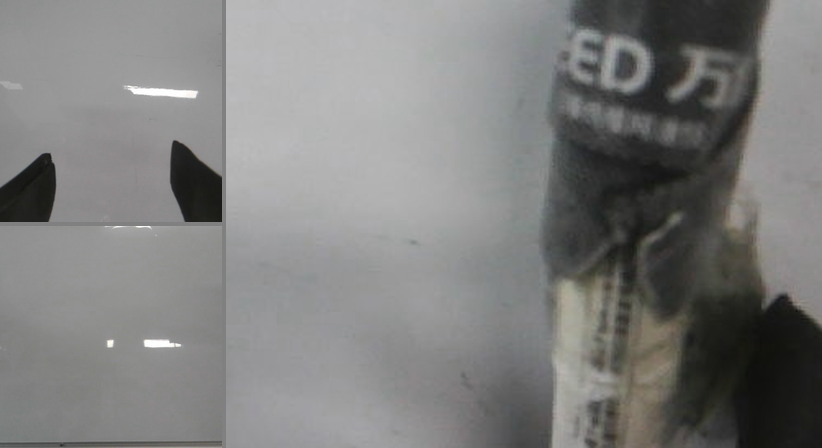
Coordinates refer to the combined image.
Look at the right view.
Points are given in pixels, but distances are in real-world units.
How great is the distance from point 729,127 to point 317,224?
0.239ft

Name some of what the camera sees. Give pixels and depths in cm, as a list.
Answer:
- whiteboard (265, 99): 12.2 cm
- marker (640, 264): 9.2 cm

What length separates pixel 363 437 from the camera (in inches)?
6.04

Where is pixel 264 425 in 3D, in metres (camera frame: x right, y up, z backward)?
(-0.051, -0.040, -0.156)

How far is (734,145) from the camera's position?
0.289ft

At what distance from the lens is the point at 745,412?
0.368 ft

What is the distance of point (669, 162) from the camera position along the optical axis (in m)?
0.085

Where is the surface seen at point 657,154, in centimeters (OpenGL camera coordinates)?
(1.4, 0.7, -8.5)

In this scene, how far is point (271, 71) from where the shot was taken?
0.392ft

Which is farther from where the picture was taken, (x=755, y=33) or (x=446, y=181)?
(x=446, y=181)

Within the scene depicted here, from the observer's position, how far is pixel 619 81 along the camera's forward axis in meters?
0.083

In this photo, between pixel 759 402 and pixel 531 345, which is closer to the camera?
pixel 759 402

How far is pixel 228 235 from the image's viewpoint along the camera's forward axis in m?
0.136

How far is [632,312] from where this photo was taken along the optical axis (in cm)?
9.6

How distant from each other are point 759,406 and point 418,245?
0.056 metres

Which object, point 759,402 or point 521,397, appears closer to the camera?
point 759,402
